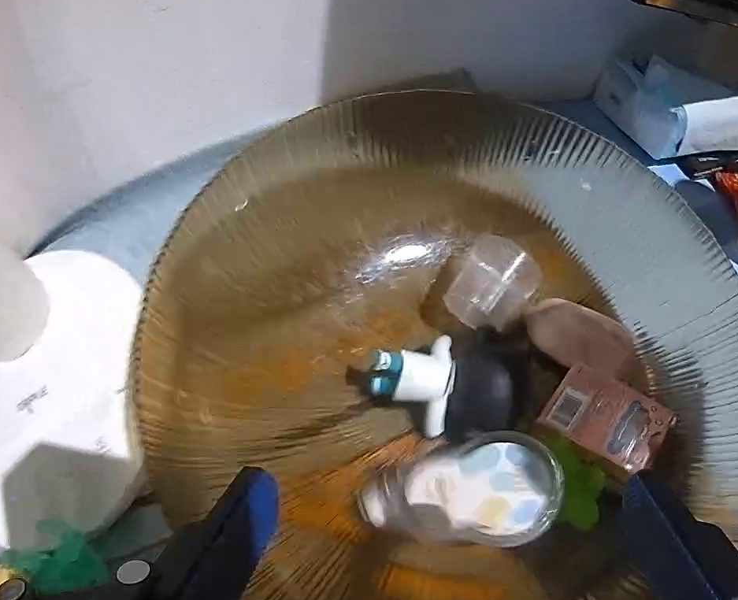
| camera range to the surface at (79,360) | 20.3 centimeters |
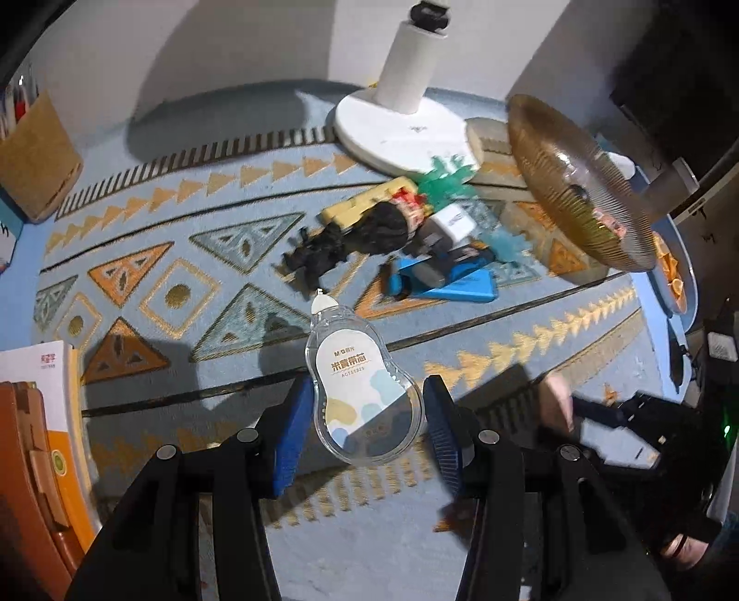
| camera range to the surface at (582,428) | 18.2 centimeters |
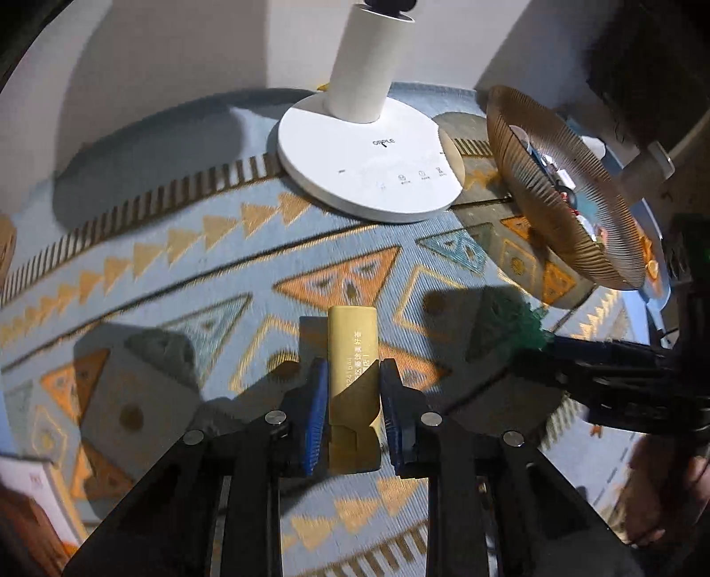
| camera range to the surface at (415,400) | 8.8 centimeters |
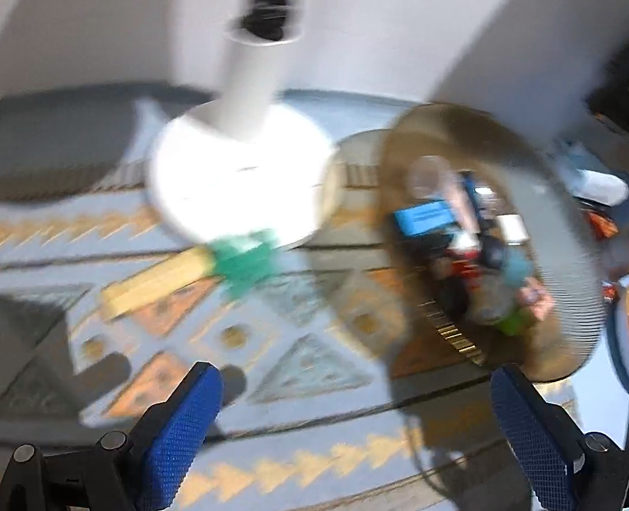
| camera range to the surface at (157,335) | 21.8 centimeters |
